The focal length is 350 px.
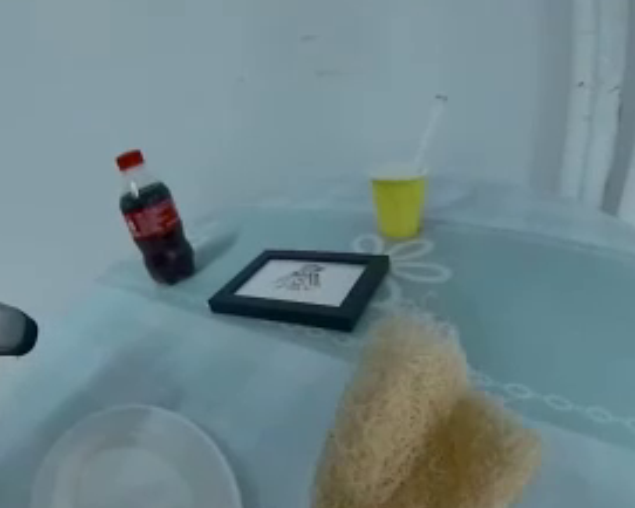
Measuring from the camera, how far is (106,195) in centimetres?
81.9

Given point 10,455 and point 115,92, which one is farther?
point 115,92

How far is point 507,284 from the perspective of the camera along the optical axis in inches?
12.19

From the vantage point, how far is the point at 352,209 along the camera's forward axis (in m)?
0.55

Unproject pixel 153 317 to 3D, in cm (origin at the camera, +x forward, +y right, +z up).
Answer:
(37.1, -18.2, -6.3)

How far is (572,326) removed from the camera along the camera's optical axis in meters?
0.24

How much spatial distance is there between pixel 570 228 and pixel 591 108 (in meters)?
0.24

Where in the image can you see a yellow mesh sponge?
[418, 436]

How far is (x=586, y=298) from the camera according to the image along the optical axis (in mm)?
272

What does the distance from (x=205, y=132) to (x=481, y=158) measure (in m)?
0.64

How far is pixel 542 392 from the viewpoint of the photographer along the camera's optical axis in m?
0.19

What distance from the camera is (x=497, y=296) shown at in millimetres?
295

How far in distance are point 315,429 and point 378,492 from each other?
0.12m

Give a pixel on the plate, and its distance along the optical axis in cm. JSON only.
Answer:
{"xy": [139, 485], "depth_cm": 17.7}

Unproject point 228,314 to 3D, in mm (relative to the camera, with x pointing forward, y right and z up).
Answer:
(343, -88, -58)

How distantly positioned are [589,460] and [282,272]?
0.32 m

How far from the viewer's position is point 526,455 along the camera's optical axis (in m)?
0.09

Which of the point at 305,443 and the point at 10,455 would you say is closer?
the point at 305,443

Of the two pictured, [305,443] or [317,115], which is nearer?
[305,443]
